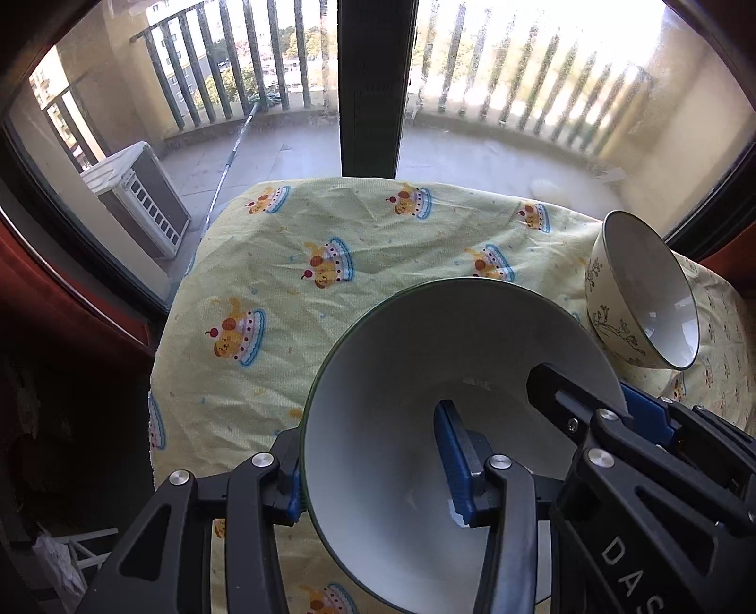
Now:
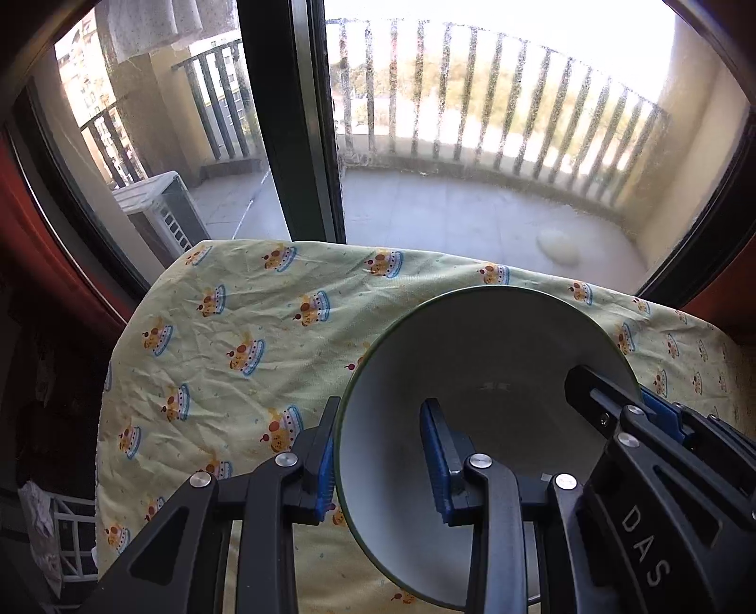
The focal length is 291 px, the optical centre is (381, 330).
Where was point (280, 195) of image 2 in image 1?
[345, 132]
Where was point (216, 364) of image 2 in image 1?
hidden
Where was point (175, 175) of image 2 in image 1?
[144, 145]
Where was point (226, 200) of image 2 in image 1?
[197, 168]
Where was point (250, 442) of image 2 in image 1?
hidden
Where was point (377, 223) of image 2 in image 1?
hidden
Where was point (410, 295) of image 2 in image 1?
[567, 250]
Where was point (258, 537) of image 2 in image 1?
on the gripper
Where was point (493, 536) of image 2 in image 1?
on the gripper
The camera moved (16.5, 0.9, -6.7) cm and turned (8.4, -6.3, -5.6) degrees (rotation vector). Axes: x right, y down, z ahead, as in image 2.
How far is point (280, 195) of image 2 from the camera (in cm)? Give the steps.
Match in image 1: (345, 132)
Lens distortion: too large to triangulate
Depth by eye ≈ 39.3 cm
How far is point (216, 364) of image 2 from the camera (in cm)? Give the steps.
Match in image 1: hidden, so can't triangulate
Depth by eye ≈ 23.6 cm
